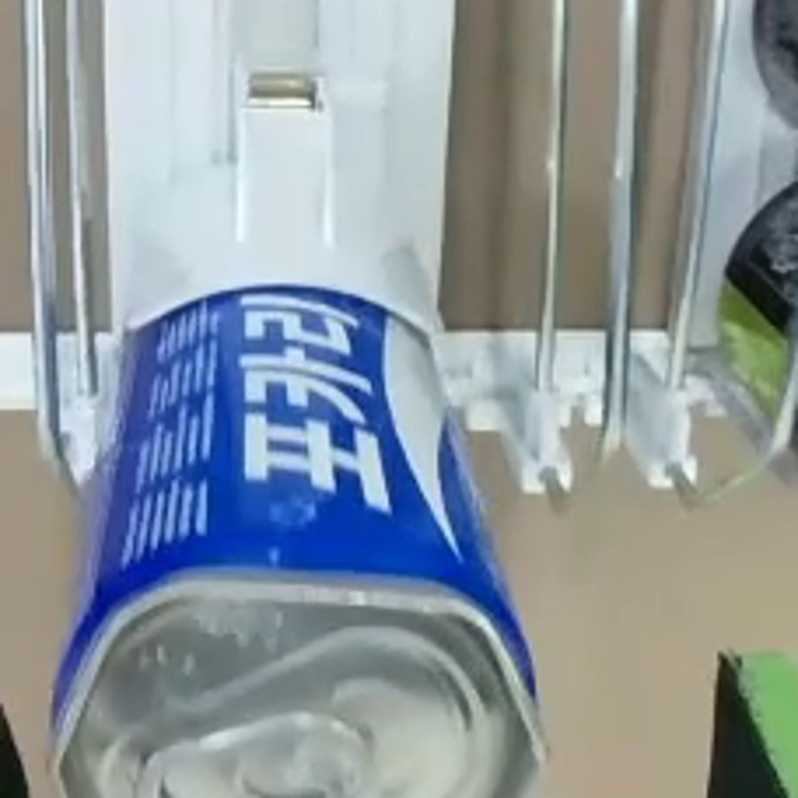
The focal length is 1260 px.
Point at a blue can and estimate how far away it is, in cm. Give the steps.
Location: (299, 684)
Edges: (82, 593), (505, 593)
Apparent size = 505 − 82 = 423 px
Real size ≈ 4.2 cm
Depth = focal length × real size ÷ apparent size = 1260 × 4.2 ÷ 423 = 12.5 cm
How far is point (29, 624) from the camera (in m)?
0.285
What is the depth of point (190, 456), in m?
0.137
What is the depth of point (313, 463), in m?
0.133
